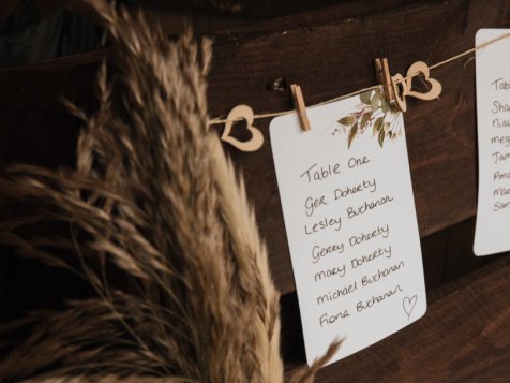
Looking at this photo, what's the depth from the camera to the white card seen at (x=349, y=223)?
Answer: 73.2 cm.
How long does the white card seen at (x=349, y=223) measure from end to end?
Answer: 16.1 cm.
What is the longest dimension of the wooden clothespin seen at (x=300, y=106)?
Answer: 2.9 cm.
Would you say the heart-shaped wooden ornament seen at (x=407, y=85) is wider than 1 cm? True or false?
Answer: True.
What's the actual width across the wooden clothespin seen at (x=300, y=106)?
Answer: 0.6 cm.
